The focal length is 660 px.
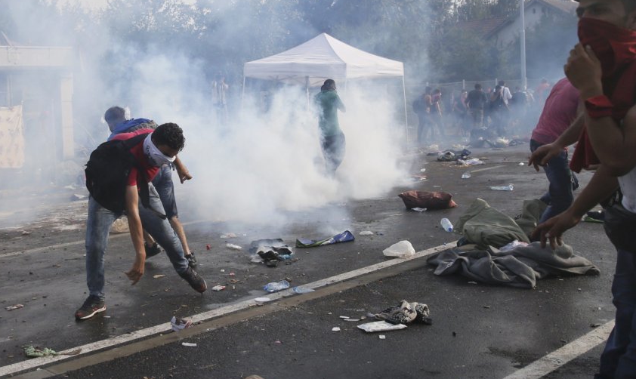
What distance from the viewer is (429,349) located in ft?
13.8

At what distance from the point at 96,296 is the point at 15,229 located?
4.78 m

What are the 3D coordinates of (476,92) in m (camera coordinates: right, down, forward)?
(5.85, -3.59, 24.48)

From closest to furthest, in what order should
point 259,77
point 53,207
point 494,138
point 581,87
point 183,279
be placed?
point 581,87, point 183,279, point 53,207, point 259,77, point 494,138

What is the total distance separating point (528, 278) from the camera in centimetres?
540

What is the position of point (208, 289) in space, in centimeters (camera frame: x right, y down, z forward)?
(-96, 88, 577)

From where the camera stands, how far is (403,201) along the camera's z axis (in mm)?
9571

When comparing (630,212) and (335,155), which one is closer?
(630,212)

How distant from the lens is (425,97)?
944 inches

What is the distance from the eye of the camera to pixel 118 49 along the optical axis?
64.6 ft

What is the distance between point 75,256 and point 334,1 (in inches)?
969

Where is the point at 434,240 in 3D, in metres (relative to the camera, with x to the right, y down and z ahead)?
(1.31, 0.57, 7.41)

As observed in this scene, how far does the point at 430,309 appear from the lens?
196 inches

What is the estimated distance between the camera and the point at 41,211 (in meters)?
10.9

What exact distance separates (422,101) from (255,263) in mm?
18291

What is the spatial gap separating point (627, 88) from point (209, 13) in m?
22.2

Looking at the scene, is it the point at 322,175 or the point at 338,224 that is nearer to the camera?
the point at 338,224

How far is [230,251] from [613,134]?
5455 mm

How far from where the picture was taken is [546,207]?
724cm

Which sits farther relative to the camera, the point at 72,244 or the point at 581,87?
the point at 72,244

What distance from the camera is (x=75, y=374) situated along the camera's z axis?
3.98 m

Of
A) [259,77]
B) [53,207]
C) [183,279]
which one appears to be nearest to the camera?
[183,279]

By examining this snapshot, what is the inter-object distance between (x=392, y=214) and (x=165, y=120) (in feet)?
31.9
